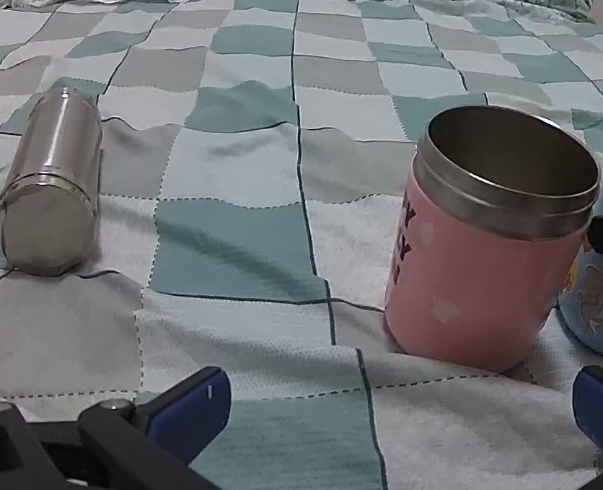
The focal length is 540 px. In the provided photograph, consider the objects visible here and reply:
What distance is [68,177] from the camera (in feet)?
0.944

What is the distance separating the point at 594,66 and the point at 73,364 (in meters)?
0.753

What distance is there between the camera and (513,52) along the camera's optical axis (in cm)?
71.2

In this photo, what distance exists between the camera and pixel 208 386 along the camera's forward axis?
0.426 feet

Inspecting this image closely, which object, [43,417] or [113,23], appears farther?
[113,23]

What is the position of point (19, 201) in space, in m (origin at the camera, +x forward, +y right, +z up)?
(0.271, -0.159, 0.023)

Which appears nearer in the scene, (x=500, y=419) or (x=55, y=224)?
(x=500, y=419)

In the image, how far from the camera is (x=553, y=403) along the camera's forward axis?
204 mm

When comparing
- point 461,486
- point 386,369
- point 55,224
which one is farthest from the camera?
point 55,224

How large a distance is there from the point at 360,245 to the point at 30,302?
19.6 cm

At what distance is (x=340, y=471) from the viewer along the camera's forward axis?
0.660ft

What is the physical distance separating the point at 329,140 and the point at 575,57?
1.677 ft

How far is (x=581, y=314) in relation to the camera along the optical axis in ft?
0.834

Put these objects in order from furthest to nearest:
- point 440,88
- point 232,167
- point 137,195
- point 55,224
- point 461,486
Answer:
point 440,88, point 232,167, point 137,195, point 55,224, point 461,486

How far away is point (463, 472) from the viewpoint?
8.00 inches

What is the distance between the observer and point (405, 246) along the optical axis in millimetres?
229

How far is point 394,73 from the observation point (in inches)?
22.94

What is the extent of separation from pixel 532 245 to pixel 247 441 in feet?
0.450

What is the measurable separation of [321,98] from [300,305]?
0.279 metres

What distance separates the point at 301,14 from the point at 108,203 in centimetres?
53.3

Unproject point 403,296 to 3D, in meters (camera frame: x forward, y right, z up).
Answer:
(0.240, 0.046, -0.024)

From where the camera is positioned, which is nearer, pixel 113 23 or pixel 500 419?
pixel 500 419

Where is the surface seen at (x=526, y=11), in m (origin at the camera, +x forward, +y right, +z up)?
(0.911, 0.419, 0.457)
